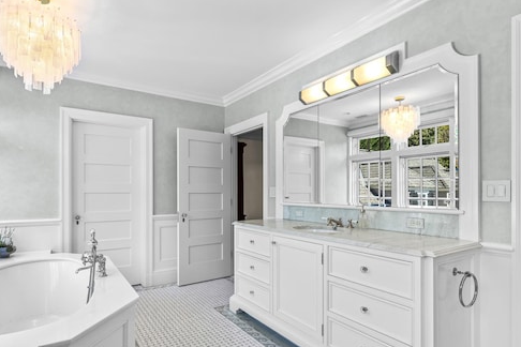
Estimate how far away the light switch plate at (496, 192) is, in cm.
172.2
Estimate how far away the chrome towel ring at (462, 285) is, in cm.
163.2
